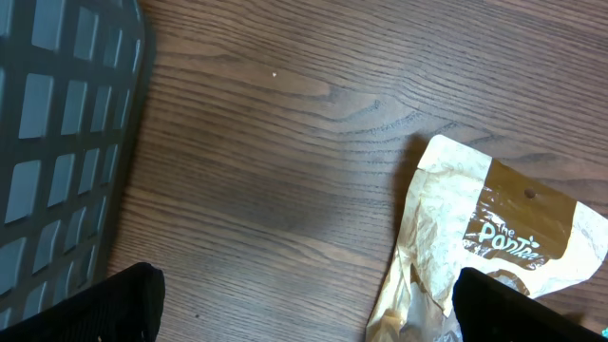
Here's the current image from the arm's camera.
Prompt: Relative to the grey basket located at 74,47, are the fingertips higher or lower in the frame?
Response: lower

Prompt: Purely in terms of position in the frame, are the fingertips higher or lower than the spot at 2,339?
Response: higher

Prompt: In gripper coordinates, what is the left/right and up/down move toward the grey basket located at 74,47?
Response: left 4.0 in, then up 2.4 in

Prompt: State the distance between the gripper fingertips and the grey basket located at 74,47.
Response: 5.5 in

